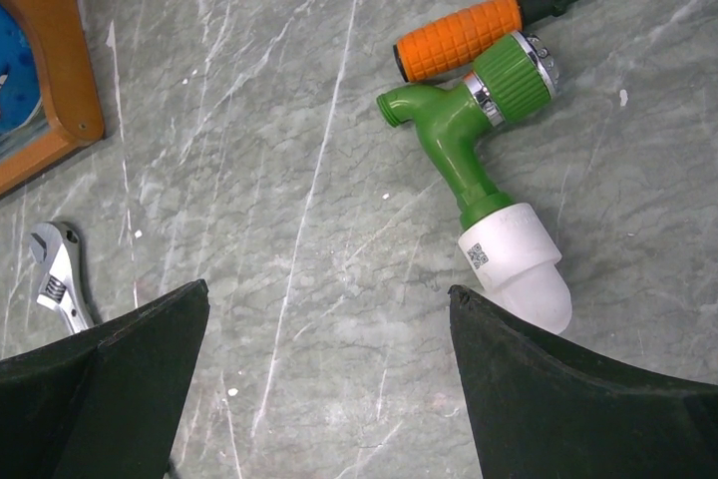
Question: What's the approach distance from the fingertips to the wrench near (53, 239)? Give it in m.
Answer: 0.144 metres

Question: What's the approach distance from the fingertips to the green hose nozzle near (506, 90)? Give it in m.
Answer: 0.100 metres

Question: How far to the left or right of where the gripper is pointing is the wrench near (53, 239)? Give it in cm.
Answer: 23.3 centimetres left

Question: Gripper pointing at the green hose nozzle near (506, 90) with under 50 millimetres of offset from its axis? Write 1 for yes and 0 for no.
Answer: 0

